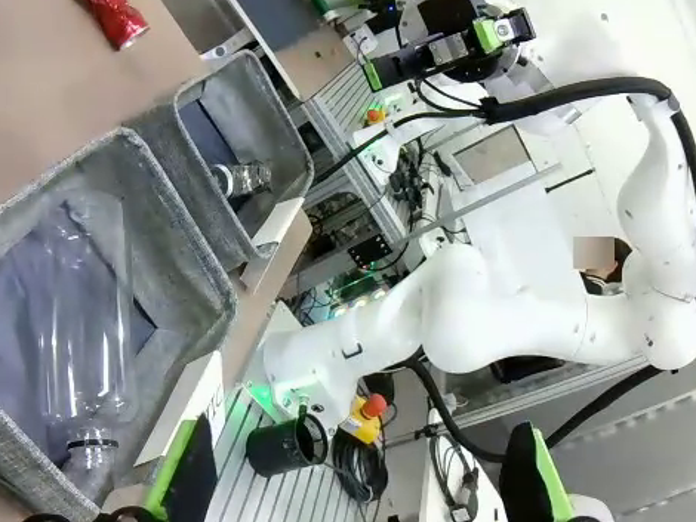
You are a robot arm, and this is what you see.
The camera depth at pixel (141, 31) is 65.0 cm.
The camera is separated from pixel (593, 74) by 51.9 cm.
Looking through the camera, pixel (79, 0) is about 62.2 cm away.
Pixel (79, 0) lies at a distance from pixel (105, 163) of about 34.5 cm.
The camera sees pixel (670, 454) at a depth of 255.0 cm.
Of pixel (388, 314) and pixel (304, 67), the one with the larger depth is pixel (304, 67).
In this image, the depth of pixel (105, 163) is roughly 46.6 cm.
